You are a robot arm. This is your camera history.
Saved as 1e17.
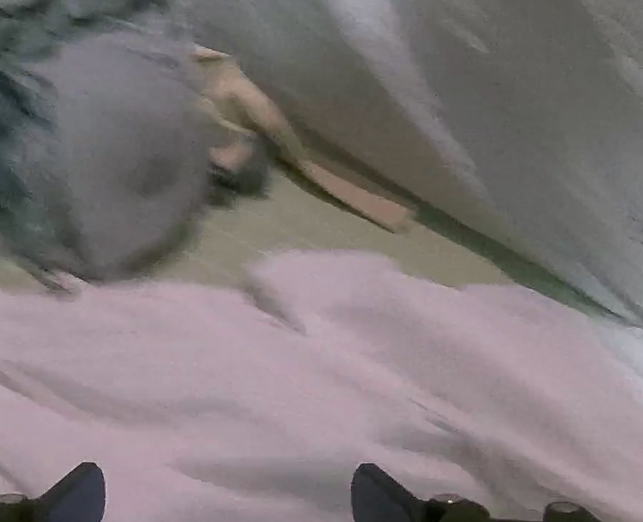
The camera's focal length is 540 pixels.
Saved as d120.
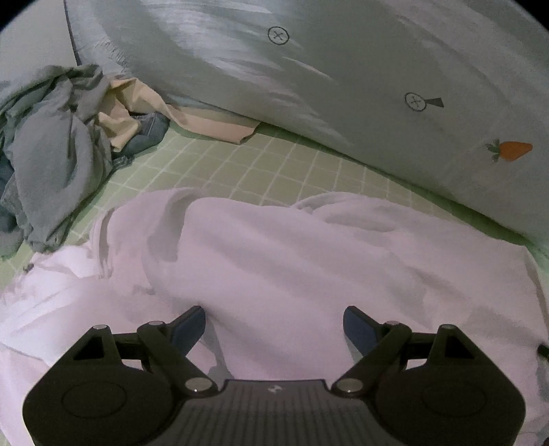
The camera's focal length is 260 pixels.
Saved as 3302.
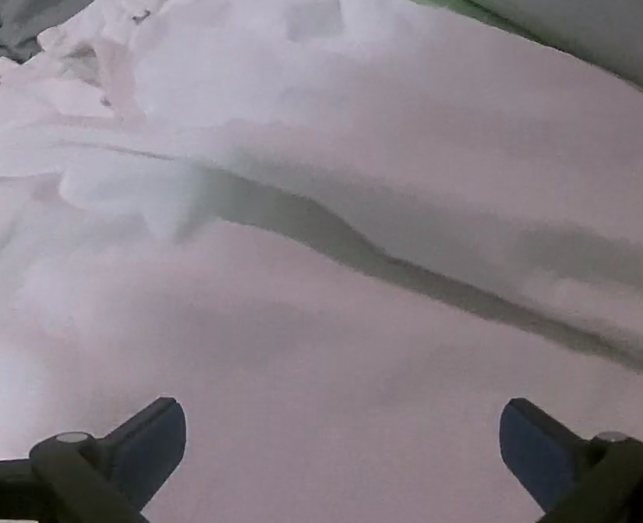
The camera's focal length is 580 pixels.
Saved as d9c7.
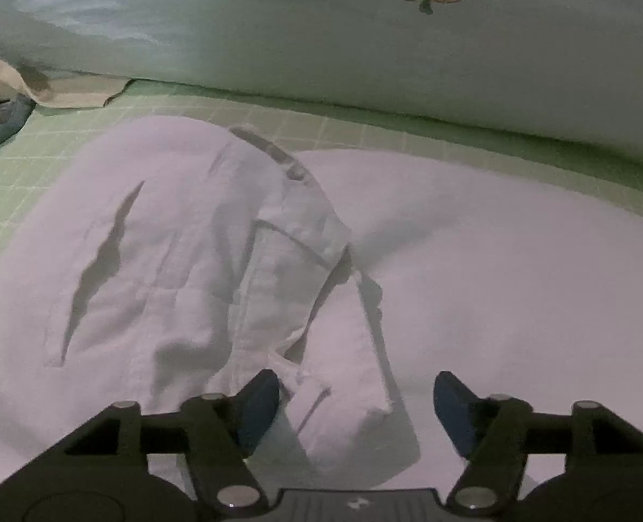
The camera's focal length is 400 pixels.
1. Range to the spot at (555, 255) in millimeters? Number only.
259
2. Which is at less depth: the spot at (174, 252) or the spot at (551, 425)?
spot at (551, 425)
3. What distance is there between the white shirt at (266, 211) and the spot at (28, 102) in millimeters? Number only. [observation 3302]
199
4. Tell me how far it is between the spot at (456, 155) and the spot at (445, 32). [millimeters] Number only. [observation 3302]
174
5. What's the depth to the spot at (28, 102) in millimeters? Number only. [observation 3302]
360
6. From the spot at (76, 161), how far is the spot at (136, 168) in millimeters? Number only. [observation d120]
96
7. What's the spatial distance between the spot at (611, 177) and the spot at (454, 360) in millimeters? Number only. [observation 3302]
207
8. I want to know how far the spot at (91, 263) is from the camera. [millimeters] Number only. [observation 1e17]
326
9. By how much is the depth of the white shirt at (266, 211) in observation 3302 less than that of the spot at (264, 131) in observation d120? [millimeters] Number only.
75
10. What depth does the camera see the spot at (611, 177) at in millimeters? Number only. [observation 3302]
377
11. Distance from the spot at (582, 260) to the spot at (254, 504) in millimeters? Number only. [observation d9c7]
292
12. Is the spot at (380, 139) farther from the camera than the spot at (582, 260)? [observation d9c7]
Yes.
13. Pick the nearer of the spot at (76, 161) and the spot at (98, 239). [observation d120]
spot at (98, 239)
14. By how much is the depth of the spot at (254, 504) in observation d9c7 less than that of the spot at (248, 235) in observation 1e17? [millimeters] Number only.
392
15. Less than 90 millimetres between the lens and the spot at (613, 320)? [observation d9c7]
No.
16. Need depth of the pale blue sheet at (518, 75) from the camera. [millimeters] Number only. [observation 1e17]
444
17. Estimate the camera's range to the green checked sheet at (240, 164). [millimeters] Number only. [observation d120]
338
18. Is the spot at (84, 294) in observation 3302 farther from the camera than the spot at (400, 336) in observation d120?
Yes.
